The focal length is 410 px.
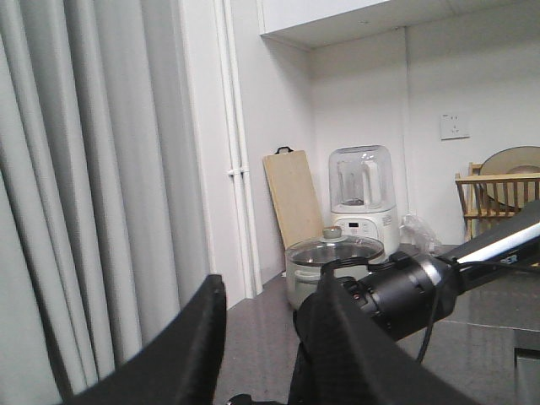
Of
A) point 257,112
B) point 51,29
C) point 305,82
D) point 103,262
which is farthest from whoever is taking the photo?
point 305,82

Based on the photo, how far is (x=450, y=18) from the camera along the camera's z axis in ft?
4.387

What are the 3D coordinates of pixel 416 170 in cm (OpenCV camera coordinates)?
(50.6, -5.5, 144.7)

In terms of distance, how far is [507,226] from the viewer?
0.373 m

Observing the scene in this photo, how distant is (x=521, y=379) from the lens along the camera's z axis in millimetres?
661

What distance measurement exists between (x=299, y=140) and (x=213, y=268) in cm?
61.7

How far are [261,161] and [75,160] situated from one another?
59.8cm

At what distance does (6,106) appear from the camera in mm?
626

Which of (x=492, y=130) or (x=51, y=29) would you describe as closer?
(x=51, y=29)

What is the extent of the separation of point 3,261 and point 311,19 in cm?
98.6

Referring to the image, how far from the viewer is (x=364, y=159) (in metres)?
1.311

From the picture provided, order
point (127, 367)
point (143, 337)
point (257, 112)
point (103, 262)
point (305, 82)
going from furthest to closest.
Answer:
point (305, 82) → point (257, 112) → point (143, 337) → point (103, 262) → point (127, 367)

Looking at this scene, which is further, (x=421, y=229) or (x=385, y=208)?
(x=421, y=229)

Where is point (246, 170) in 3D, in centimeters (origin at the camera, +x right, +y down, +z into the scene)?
(-6.5, -4.1, 114.1)

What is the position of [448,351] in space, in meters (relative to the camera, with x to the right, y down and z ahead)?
(0.323, 0.301, 0.764)

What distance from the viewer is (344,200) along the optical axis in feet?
4.587

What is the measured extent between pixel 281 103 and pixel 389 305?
109.3 centimetres

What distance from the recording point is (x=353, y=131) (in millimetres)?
1528

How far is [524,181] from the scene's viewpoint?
3.465 feet

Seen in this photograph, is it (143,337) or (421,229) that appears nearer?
(143,337)

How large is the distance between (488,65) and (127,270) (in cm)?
120.2

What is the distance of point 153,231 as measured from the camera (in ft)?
2.858

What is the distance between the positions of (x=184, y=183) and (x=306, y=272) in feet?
1.125
